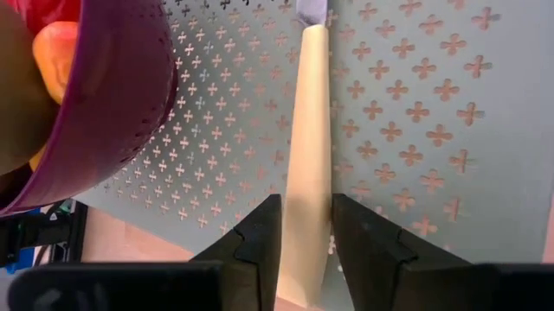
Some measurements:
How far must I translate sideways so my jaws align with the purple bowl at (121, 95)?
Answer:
It comes to 0.071 meters to the left.
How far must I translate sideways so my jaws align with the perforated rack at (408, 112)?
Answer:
It comes to 0.037 meters to the right.
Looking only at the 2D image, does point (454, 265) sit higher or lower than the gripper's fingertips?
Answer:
Point (454, 265) is lower in the 2D image.
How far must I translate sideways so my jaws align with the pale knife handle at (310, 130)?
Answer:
It comes to 0.002 meters to the right.
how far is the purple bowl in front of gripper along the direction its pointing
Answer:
About 0.013 meters, forward only.
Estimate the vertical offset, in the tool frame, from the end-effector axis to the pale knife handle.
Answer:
Around 0.027 meters up, I think.
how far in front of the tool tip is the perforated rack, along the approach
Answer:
0.005 meters more.
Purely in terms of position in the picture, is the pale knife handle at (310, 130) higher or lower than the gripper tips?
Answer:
The pale knife handle at (310, 130) is higher in the picture.
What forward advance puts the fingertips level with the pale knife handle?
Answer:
Roughly 0.010 meters.
